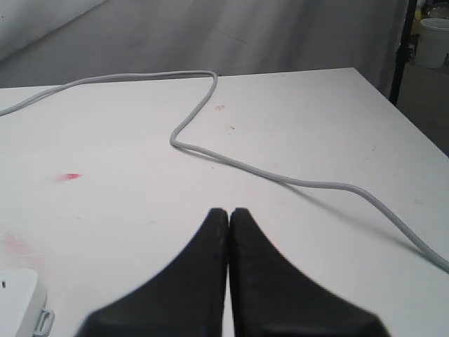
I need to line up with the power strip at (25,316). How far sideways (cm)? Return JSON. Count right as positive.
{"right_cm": -14.5}
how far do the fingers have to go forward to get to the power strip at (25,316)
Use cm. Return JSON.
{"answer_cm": 9.7}
